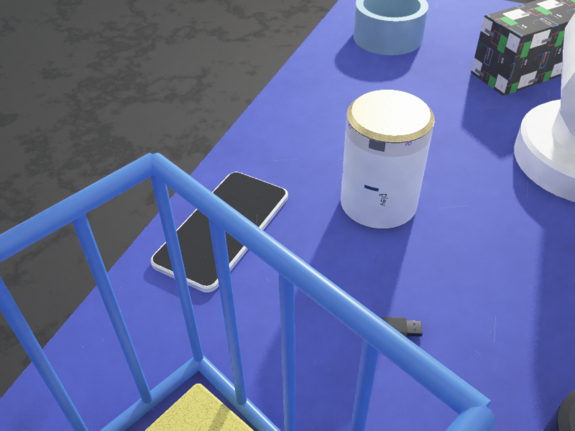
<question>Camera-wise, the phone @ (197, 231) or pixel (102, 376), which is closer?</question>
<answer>pixel (102, 376)</answer>
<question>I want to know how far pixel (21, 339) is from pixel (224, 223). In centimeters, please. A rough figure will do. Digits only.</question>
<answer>13</answer>
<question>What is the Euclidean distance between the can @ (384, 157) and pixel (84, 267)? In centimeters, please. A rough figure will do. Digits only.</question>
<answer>104</answer>
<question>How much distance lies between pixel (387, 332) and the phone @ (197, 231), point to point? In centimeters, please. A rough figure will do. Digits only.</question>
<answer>34</answer>
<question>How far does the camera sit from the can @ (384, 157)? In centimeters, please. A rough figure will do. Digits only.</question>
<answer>48</answer>
